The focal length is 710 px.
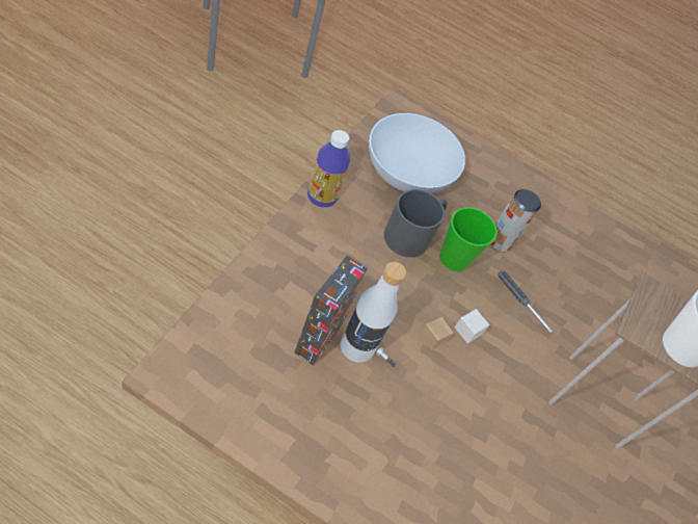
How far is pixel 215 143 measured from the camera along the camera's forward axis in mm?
2589

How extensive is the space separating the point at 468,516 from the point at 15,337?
4.829 feet

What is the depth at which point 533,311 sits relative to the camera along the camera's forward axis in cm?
131.5

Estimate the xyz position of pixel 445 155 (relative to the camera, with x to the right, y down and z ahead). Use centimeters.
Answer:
(19.7, -21.8, 146.4)

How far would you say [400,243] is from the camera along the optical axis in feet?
4.288

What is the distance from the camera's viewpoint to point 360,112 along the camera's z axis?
9.375 feet

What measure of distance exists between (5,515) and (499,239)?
1370mm

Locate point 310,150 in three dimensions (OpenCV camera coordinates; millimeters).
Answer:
(-146, -420, 2678)

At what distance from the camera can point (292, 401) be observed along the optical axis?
1117 millimetres

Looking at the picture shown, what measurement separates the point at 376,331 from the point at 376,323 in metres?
0.022

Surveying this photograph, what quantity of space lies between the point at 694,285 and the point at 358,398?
0.775 meters

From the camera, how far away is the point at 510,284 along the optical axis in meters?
1.334

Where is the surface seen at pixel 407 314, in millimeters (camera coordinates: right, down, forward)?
(104, 93, 1259)

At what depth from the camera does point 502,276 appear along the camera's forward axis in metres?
1.342

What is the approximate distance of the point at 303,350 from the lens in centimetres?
114.3

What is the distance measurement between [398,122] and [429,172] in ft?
0.394

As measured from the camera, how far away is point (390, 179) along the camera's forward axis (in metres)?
1.357

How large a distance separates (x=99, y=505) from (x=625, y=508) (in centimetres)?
128.8
